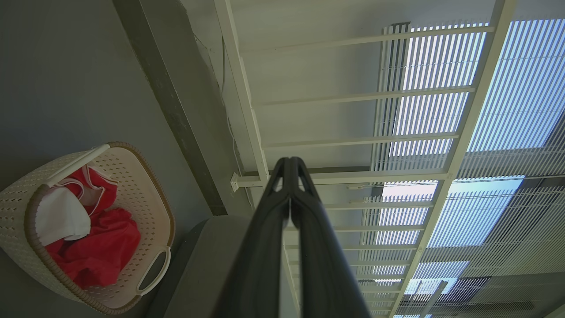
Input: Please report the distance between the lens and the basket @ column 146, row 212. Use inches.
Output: 19.8 inches
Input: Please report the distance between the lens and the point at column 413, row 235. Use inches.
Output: 49.7 inches
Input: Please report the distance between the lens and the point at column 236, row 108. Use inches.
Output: 41.6 inches
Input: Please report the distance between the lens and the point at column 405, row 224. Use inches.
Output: 48.1 inches
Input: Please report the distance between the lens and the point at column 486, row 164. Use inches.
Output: 42.3 inches
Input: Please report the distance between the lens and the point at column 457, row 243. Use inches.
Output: 54.6 inches
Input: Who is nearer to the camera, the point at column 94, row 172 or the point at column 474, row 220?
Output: the point at column 94, row 172
